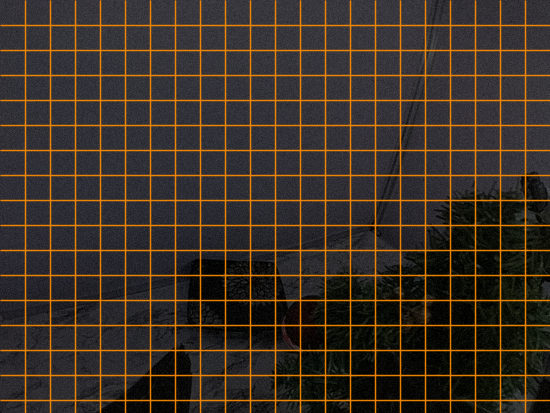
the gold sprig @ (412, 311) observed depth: 14.4 centimetres.
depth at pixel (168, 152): 48.1 centimetres.
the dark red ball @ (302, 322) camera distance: 22.2 centimetres.
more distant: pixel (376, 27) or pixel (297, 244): Pixel (297, 244).
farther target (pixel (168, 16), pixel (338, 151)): Pixel (338, 151).
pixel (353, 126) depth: 70.2 centimetres.
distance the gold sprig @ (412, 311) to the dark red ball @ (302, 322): 10.1 centimetres.
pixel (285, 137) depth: 60.6 centimetres.
